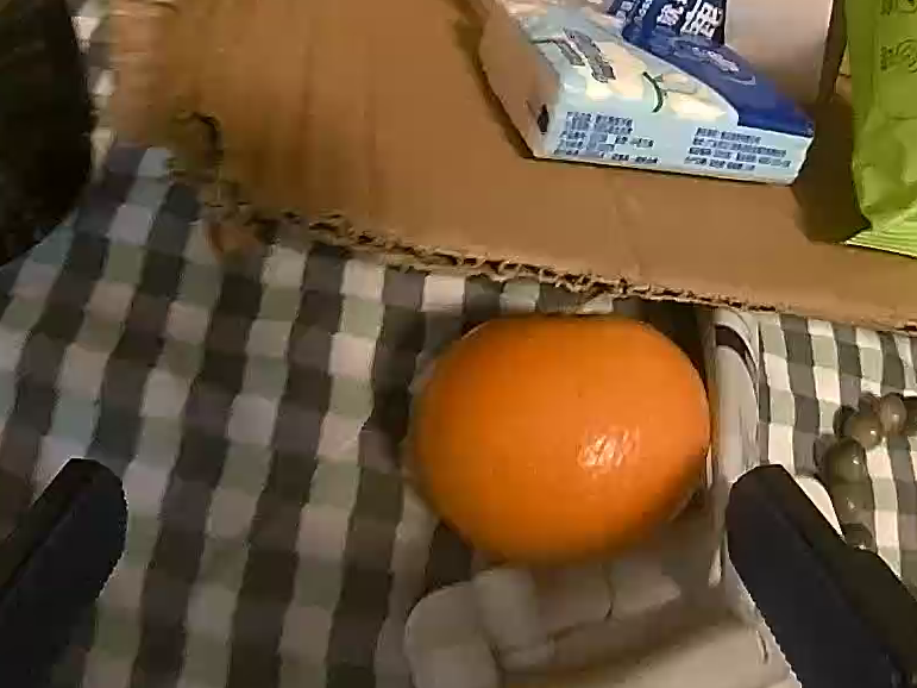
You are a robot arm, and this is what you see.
If this photo were rotated 180 degrees, which would then sit nearer the top edge, the small tissue pack at pixel column 673, row 102 or the orange at pixel column 560, row 436?
A: the small tissue pack
B: the orange
B
If the image were mistakenly rotated 180 degrees, which side of centre would the small tissue pack at pixel column 673, row 102 land on, left or right?
A: right
B: left
B
Should a rope on the small tissue pack at pixel column 673, row 102 be pulled rightwards to centre it in the frame?
A: no
B: yes
A
